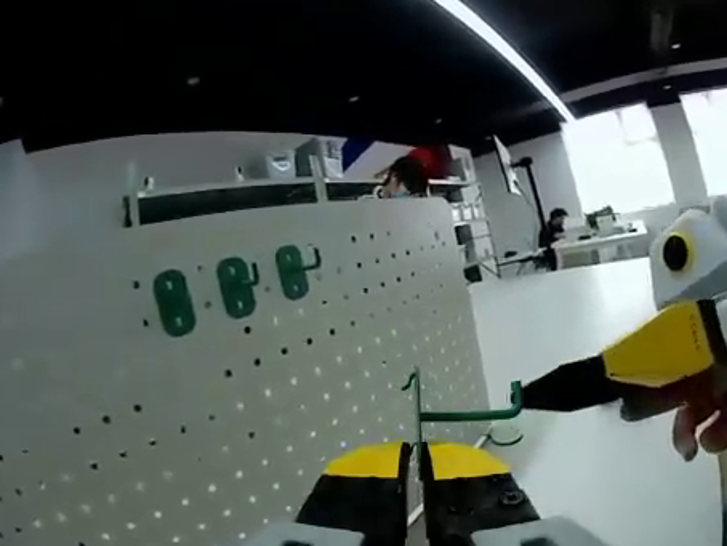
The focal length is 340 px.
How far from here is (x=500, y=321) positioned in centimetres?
109.2

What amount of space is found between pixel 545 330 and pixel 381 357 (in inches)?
28.41

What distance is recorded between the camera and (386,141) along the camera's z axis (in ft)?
14.102

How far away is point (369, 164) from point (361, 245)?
3.944 meters

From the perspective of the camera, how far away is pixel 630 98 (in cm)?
366.4

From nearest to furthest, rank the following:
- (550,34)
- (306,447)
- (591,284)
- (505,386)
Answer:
1. (306,447)
2. (505,386)
3. (591,284)
4. (550,34)

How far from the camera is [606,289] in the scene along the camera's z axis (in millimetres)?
1065

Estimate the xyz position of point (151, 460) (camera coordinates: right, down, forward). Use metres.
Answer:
(-0.152, 0.125, 0.174)

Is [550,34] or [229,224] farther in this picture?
[550,34]

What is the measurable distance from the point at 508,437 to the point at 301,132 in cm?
344.5

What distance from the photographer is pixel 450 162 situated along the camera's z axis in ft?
15.141

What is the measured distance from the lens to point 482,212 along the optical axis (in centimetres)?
463.2

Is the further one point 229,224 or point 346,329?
point 346,329

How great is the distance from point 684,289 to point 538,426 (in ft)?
1.276

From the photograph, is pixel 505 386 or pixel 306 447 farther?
pixel 505 386

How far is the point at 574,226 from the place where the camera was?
3421 mm

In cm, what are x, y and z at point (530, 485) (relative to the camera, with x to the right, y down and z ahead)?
(19.6, 26.3, 31.8)

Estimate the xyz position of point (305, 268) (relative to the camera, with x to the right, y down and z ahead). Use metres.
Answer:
(-0.050, -0.004, 0.289)

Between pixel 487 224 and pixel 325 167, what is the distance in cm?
284.0

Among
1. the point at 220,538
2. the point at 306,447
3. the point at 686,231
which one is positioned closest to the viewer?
the point at 686,231

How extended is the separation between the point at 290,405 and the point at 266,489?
2.99 inches

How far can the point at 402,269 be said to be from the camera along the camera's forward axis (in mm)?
376

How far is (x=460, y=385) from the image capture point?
428mm
